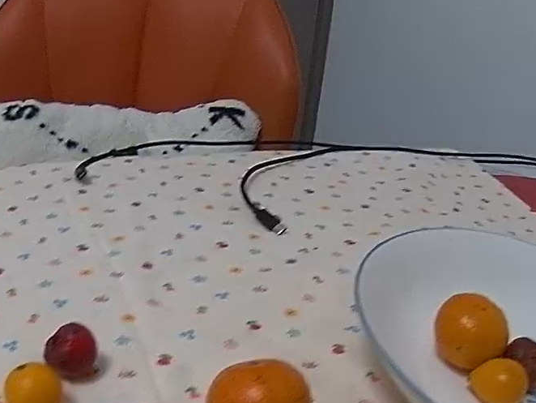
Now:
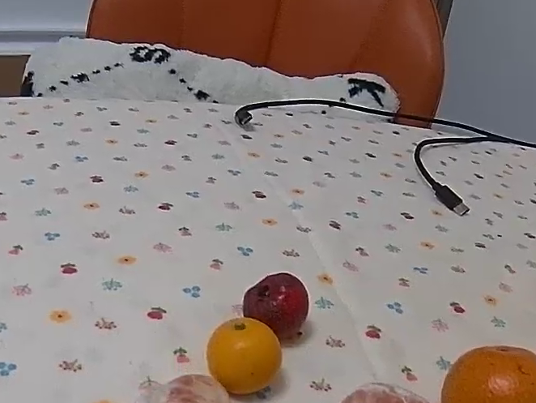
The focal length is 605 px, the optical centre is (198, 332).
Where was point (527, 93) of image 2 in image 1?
[410, 87]
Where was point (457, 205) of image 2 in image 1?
[275, 225]
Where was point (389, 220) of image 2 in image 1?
[202, 252]
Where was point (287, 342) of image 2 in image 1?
[83, 379]
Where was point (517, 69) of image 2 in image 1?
[399, 65]
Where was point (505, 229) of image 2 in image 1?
[324, 240]
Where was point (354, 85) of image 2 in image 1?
[214, 113]
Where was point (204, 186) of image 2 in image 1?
[35, 247]
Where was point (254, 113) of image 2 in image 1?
[93, 166]
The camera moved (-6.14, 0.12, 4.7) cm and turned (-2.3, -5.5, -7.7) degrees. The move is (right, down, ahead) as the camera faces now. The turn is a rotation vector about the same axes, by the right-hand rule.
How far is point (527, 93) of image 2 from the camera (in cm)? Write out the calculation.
Same point in image 1: (410, 87)
Lens distortion: too large to triangulate
Estimated depth ~ 121.0 cm
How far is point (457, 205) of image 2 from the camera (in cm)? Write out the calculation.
Same point in image 1: (275, 225)
Lens distortion: too large to triangulate
Estimated depth ~ 34.8 cm
